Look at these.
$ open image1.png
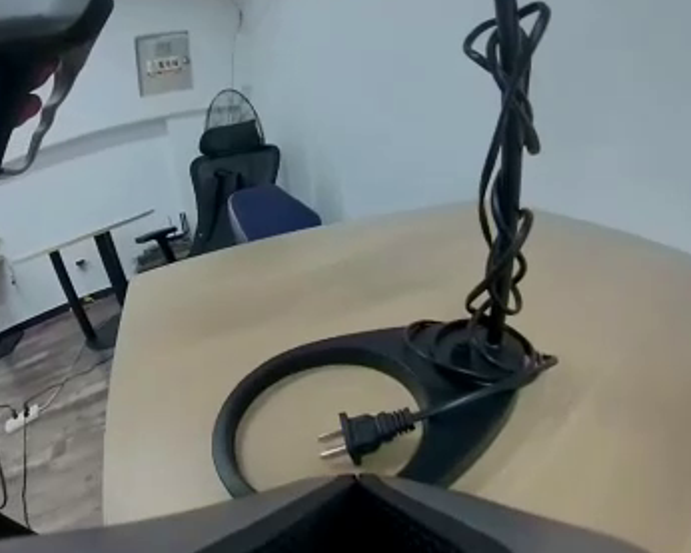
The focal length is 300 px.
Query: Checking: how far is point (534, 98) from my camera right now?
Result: 0.729 meters
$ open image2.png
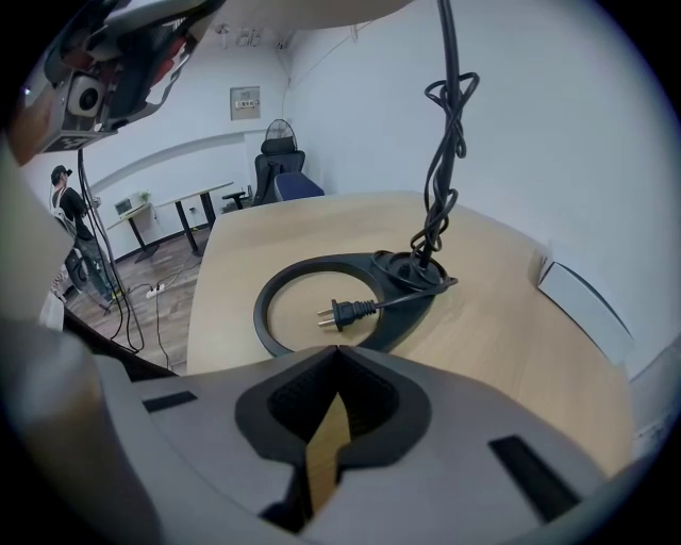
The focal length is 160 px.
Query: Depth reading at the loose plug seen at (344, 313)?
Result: 0.143 meters
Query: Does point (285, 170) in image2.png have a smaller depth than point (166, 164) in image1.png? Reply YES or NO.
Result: YES
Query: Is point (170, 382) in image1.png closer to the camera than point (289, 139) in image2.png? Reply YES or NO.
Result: YES
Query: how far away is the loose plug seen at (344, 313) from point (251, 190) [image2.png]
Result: 2.991 meters
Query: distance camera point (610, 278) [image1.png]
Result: 0.345 meters
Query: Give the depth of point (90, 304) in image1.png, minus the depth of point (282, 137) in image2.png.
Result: 1.204 meters
